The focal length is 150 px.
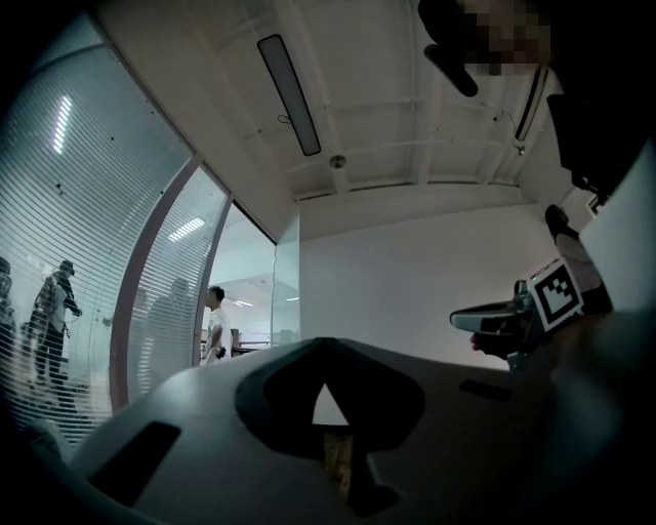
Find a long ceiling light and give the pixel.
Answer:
[290,79]

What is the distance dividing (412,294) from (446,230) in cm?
88.3

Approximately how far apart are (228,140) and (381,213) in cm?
189.0

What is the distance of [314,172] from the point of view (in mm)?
2057

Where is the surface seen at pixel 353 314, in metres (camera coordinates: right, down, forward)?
(0.243, 0.544, 1.517)

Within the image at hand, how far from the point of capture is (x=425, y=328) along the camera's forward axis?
1.26 m

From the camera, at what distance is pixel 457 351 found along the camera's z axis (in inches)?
42.98

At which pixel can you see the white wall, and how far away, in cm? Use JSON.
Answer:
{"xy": [410, 286], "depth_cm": 144.8}

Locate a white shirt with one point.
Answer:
(215, 323)

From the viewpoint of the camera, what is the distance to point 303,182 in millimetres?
2175

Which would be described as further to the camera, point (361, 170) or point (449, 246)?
point (361, 170)

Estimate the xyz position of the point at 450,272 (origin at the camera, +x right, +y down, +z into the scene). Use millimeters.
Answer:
(1256, 118, 1365)

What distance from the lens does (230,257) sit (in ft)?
4.12

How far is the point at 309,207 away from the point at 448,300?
2.16m

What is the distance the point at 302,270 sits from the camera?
1.84m

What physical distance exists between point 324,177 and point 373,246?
1.30 meters

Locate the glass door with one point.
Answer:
(288, 282)

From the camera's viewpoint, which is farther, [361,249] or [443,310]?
[361,249]

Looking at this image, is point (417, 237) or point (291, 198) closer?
point (417, 237)

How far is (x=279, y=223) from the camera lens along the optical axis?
179.4cm

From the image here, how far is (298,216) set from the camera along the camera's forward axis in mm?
1127
